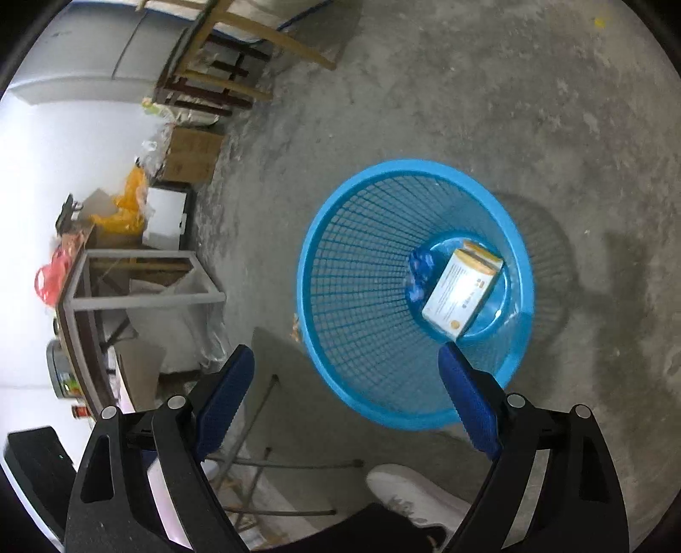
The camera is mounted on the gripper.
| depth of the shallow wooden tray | not in frame |
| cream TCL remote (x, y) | not found |
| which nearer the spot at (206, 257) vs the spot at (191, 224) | the spot at (206, 257) |
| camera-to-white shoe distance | 37.6cm |
